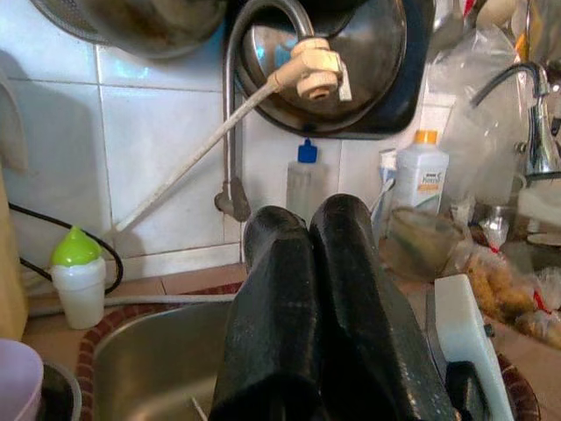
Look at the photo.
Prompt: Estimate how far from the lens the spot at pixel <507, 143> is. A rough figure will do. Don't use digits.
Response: Twenty-six inches.

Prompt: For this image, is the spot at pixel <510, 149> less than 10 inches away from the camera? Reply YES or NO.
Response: NO.

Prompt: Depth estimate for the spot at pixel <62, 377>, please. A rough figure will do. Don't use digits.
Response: Twelve inches.

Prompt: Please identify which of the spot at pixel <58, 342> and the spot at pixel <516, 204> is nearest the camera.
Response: The spot at pixel <58, 342>.

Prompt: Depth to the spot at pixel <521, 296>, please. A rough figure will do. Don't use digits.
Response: Eighteen inches.

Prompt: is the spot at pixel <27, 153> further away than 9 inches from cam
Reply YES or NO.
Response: YES.

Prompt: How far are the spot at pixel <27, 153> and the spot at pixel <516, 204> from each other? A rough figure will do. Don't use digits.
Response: Thirty-seven inches.

